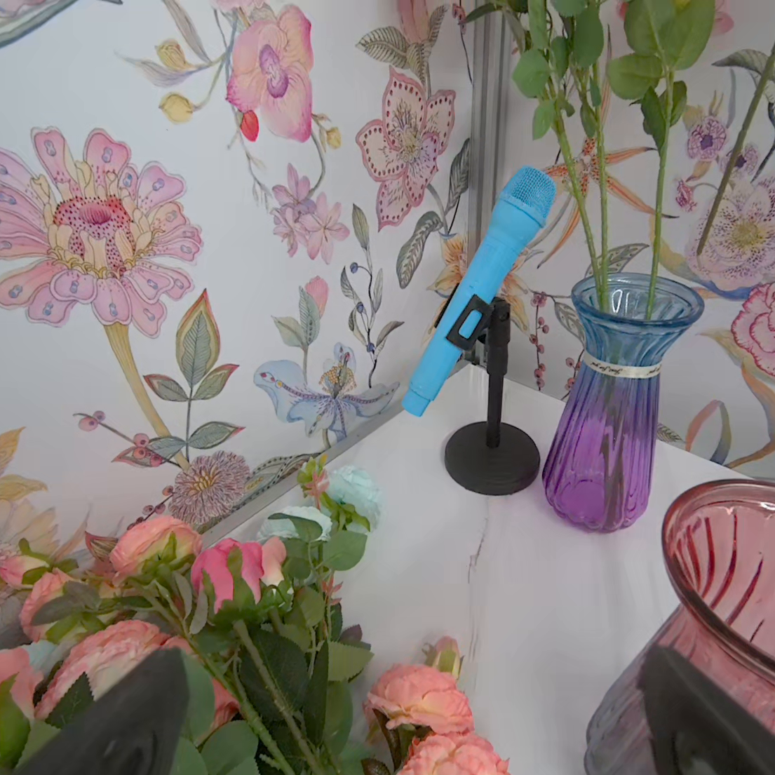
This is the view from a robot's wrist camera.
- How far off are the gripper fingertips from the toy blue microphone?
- About 36.9 cm
